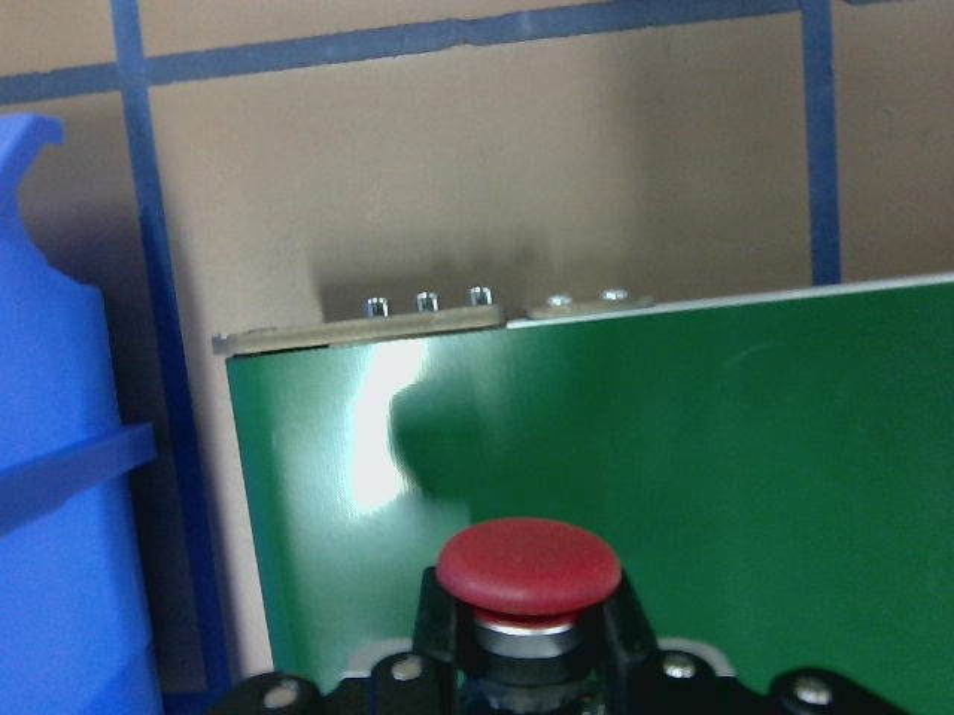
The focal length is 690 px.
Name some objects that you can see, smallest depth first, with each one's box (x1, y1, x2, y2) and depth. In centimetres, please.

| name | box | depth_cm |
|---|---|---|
| green board | [228, 280, 954, 715] | 18.3 |
| blue plastic bin | [0, 115, 161, 715] | 22.4 |

